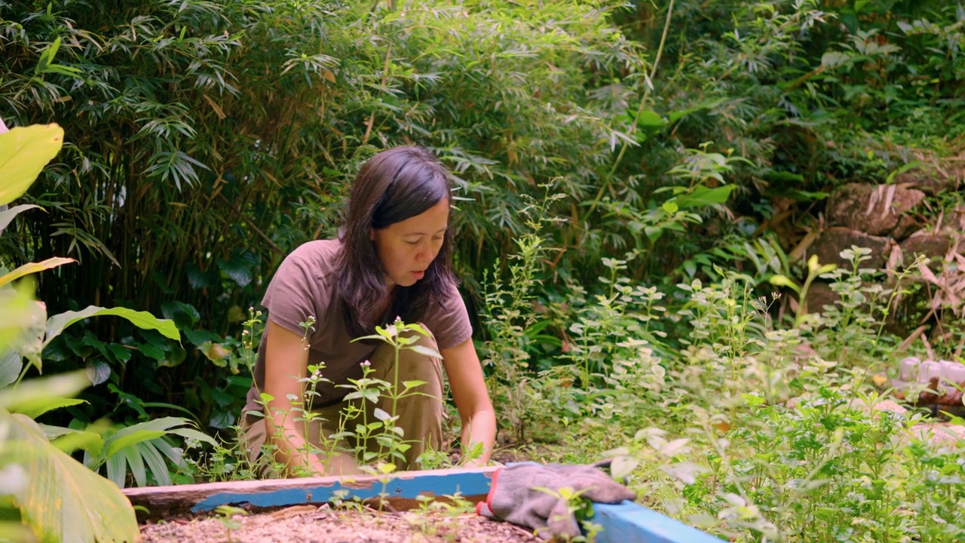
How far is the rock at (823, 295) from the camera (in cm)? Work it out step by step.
Edges: (806, 297), (840, 297)
Actual size ~ 21.2 cm
Size in the image = 840 - 806 = 34 px
Focal length ~ 840 px
Distance = focal length * actual size / size in the image = 840 * 21.2 / 34 = 523.8 cm
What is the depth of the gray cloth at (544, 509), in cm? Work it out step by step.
Edges: (487, 493), (635, 498)
Actual size ~ 23.7 cm
Size in the image = sqrt((635 - 487)**2 + (498 - 493)**2) = 148 px
Distance = focal length * actual size / size in the image = 840 * 23.7 / 148 = 134.5 cm
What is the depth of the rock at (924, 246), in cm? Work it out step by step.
Edges: (900, 249), (952, 239)
Actual size ~ 31.0 cm
Size in the image = sqrt((952 - 900)**2 + (249 - 239)**2) = 53 px
Distance = focal length * actual size / size in the image = 840 * 31.0 / 53 = 491.3 cm
